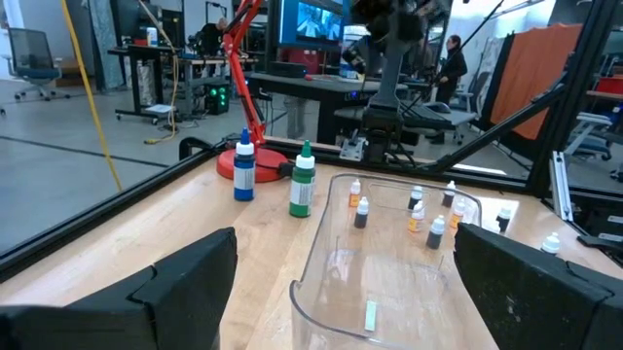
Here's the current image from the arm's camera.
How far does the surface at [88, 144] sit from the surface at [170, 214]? approx 2904 mm
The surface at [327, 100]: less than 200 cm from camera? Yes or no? Yes
